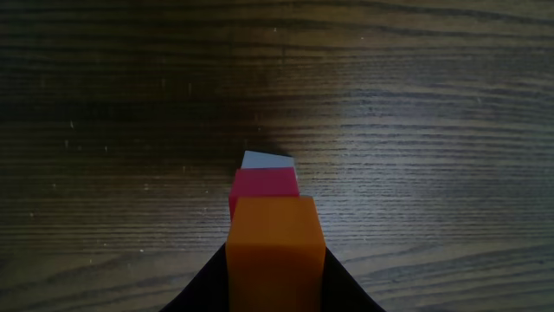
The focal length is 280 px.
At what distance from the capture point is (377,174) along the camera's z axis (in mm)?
153

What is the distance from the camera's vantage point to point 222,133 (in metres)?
0.145

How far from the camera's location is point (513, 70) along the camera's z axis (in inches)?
5.43

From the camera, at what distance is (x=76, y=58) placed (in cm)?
13.3

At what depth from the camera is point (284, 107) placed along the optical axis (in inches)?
5.58

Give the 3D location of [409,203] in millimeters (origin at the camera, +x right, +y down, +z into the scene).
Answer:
(79, 26, 159)

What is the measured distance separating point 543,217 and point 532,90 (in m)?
0.077

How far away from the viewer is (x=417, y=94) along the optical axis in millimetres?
141

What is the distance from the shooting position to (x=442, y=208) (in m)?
0.160

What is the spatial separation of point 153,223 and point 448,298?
19.2 cm

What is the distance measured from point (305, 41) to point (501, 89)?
103 millimetres

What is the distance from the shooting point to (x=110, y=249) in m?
0.165

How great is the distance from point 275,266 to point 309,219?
18 mm

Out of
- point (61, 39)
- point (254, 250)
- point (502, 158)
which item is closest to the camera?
point (254, 250)

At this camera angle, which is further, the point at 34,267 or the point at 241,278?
the point at 34,267

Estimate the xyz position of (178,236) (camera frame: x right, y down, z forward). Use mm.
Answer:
(-54, 46, 163)

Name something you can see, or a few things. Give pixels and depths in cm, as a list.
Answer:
- orange cube (276,251): 7.8 cm
- wooden tabletop (434,130): 14.7 cm
- red cube (265,184): 11.4 cm
- white cube (266,159): 14.3 cm

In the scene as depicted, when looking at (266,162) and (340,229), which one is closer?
(266,162)
